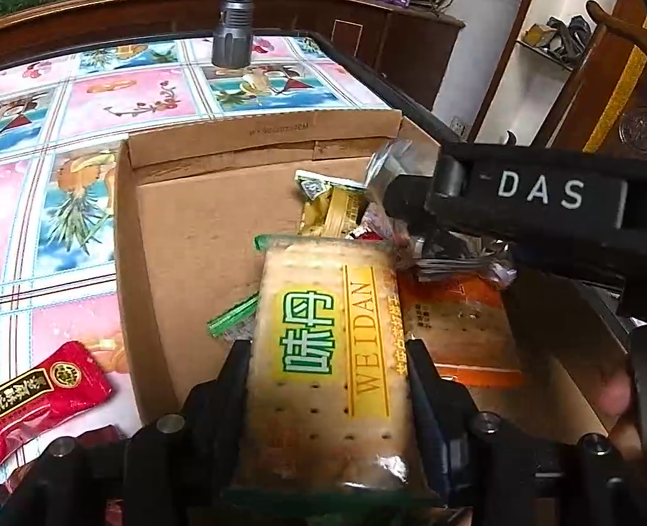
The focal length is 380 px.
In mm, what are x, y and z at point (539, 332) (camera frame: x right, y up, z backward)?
(126, -41, -195)

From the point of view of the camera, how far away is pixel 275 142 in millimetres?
244

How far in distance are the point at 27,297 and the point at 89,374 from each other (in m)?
0.065

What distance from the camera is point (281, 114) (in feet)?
0.766

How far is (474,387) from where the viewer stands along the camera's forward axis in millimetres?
157

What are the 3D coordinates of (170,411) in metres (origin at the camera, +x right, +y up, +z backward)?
(-0.057, -0.055, -0.126)

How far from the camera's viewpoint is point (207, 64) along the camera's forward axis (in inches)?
14.89

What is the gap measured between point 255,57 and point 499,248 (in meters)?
0.385

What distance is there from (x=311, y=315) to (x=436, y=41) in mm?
1548

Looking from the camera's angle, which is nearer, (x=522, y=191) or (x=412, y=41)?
(x=522, y=191)

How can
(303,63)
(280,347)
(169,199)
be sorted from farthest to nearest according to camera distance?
(303,63) → (169,199) → (280,347)

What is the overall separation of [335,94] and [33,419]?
37.6 centimetres

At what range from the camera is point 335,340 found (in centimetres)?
11.0

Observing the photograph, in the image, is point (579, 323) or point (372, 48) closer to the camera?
point (579, 323)

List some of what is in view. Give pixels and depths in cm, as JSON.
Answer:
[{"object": "open cardboard box", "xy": [183, 230], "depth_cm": 20.1}, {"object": "small yellow-green packet", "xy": [332, 205], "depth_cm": 19.2}, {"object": "cracker packet", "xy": [332, 360], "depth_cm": 10.6}]

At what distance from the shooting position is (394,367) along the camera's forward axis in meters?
0.104

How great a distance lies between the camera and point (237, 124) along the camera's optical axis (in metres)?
0.222

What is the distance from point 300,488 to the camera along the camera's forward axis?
8.0 centimetres
